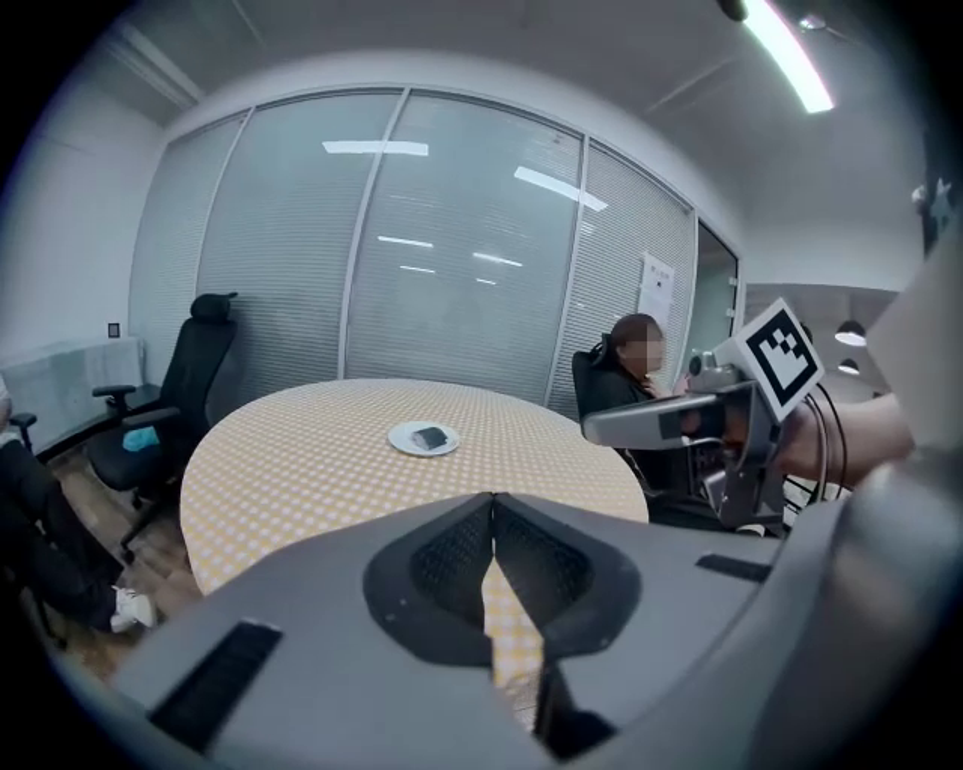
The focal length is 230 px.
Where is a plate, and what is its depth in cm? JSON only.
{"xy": [399, 436], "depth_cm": 44.5}
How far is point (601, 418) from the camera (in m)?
0.147
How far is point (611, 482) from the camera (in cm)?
40.4
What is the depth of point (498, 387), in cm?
117.8
